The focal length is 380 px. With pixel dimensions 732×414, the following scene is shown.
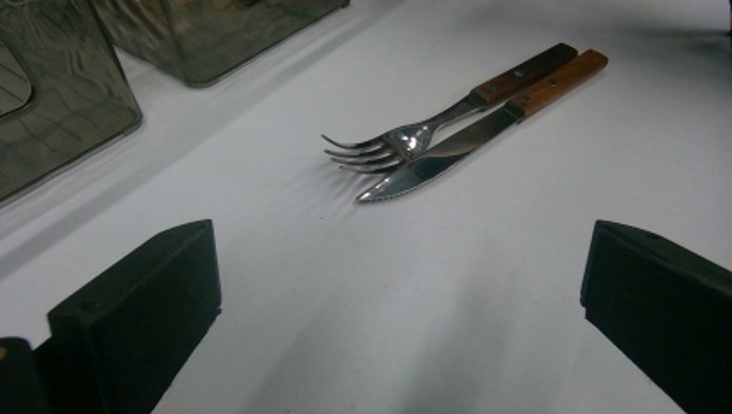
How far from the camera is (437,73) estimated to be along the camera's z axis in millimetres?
233

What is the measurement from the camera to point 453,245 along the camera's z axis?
15.5 centimetres

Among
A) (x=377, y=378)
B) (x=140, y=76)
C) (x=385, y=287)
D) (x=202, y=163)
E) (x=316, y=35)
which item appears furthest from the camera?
(x=316, y=35)

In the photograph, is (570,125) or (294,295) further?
(570,125)

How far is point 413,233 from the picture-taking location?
0.514 feet

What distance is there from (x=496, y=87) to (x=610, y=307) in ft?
0.56

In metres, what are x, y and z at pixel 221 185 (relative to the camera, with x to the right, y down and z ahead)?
(-0.063, -0.010, 0.164)

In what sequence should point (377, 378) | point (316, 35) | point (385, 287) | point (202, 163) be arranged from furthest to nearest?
1. point (316, 35)
2. point (202, 163)
3. point (385, 287)
4. point (377, 378)

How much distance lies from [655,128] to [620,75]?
55mm

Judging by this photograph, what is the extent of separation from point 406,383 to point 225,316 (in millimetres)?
65

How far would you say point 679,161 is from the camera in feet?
0.66

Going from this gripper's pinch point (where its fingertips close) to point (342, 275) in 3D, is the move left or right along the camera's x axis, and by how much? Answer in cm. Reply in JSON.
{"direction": "left", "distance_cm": 1.8}

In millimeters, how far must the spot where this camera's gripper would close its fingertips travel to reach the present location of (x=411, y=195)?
58

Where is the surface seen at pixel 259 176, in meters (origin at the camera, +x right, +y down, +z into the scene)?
(-0.048, -0.014, 0.169)

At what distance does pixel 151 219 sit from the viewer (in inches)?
5.92

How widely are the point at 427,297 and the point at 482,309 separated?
0.068 feet

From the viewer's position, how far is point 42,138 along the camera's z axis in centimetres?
14.8

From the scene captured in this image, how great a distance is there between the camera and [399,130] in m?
0.19

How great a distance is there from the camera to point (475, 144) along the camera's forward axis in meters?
0.19

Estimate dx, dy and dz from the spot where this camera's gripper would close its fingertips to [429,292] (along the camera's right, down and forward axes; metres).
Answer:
(0.014, 0.025, 0.028)

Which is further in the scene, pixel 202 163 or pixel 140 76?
pixel 140 76

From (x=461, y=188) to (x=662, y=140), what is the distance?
0.431 ft

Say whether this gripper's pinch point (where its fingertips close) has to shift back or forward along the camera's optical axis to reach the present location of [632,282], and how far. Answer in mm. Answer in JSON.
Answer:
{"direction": "back", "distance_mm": 48}

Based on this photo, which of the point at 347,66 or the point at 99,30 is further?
the point at 347,66

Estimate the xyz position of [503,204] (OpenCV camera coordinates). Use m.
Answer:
(0.063, -0.001, 0.171)

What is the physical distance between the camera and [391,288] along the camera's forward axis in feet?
0.46

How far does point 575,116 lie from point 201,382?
0.748 ft
